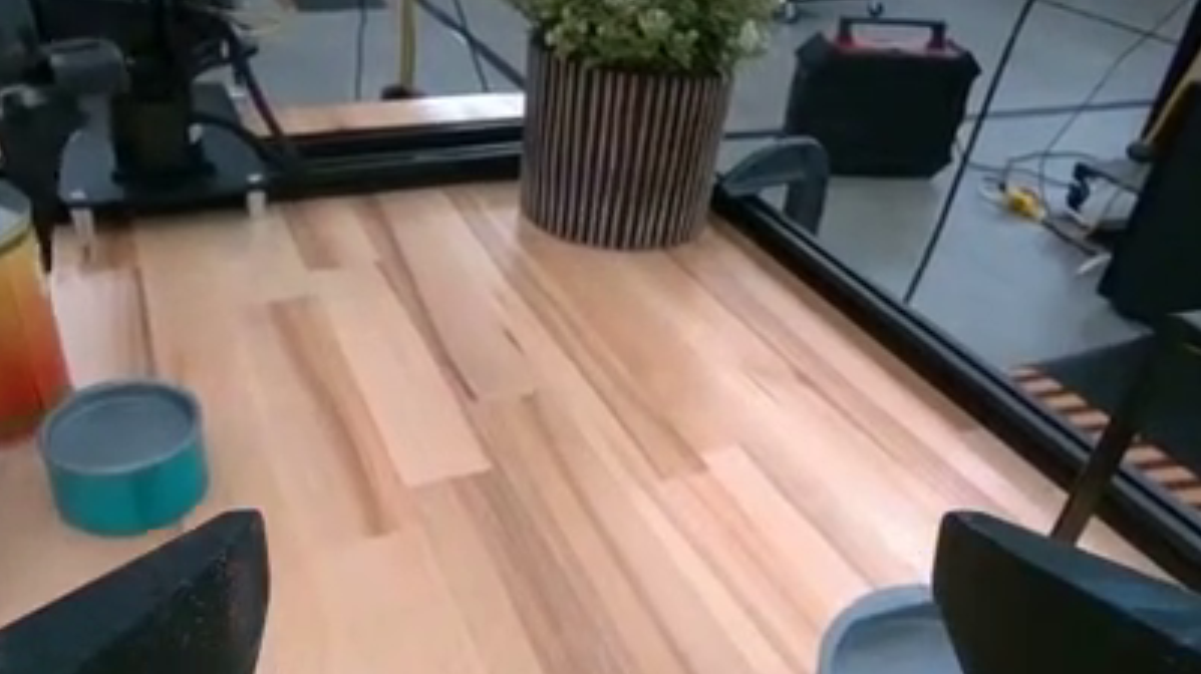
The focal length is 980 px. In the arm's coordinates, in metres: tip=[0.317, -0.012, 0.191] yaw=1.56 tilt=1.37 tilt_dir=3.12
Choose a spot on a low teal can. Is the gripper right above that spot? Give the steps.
Low teal can: at (121, 437)
Where the gripper would land: below the picture
Gap right in the picture ~ -0.171 m
Gap up in the picture ~ 0.248 m
Picture right, in the arm's axes = (cos(yaw), sin(yaw)) = (cos(1.56), sin(1.56)) = (0.011, 1.000)
Picture up, in the arm's axes = (-sin(yaw), cos(yaw)) = (-1.000, 0.011)
Move = gap right * picture right + gap up * picture up = -0.171 * (0.011, 1.000) + 0.248 * (-1.000, 0.011) = (-0.250, -0.168) m
Goal = tip + move = (0.317, -0.012) + (-0.250, -0.168) = (0.067, -0.180) m
Length of the move = sqrt((-0.250)**2 + (-0.168)**2) = 0.301 m
Lined up (within 0.02 m)? 0.301 >= 0.02, so no
